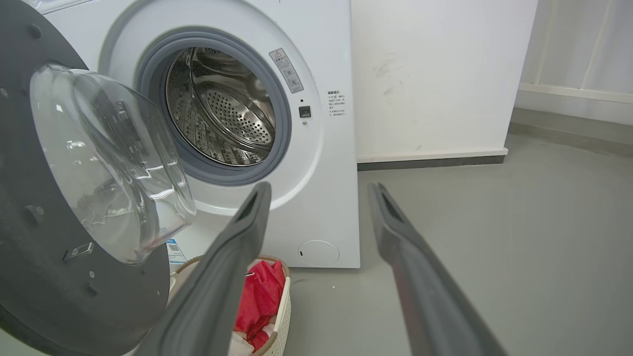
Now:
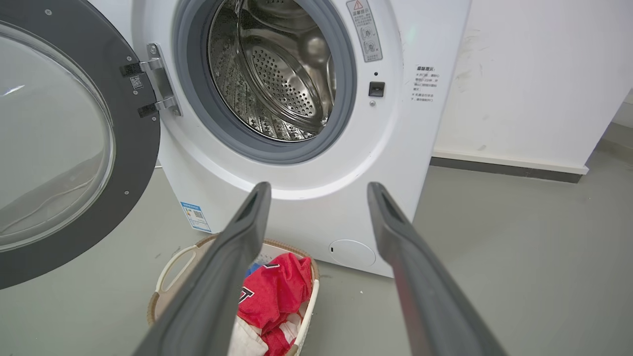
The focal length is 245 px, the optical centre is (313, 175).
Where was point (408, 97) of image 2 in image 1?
[327, 114]
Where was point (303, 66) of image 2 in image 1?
[253, 101]
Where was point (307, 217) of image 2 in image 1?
[274, 227]
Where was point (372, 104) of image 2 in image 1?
[304, 123]
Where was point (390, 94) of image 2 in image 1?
[316, 113]
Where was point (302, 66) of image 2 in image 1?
[252, 101]
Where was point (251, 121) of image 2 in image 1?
[213, 155]
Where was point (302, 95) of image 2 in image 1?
[257, 125]
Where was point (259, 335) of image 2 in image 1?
[244, 339]
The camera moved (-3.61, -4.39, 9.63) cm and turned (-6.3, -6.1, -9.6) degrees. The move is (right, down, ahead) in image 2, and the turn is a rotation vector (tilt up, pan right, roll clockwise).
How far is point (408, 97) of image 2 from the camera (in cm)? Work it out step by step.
Match in image 1: (327, 114)
Lens distortion: small
Without the rotation = (327, 114) rotated by (6.3, 6.1, 9.6) degrees = (367, 89)
Disparity in x = 367 - 408 = -41 px
Pixels from centre = 367 - 313 = 54 px
Depth = (focal length · move right - pixels from centre · move ahead) / disparity = (245 · (-3.61) - 54 · 9.63) / (-41) = (-884.45 - 520.02) / (-41) = -1404.47 / (-41) = 34.3 cm
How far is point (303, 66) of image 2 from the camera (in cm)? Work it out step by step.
Match in image 1: (253, 101)
Lens distortion: small
Without the rotation = (253, 101) rotated by (6.3, 6.1, 9.6) degrees = (294, 65)
Disparity in x = 294 - 303 = -9 px, too small to triangulate
Estimated depth ≈ 75.2 cm
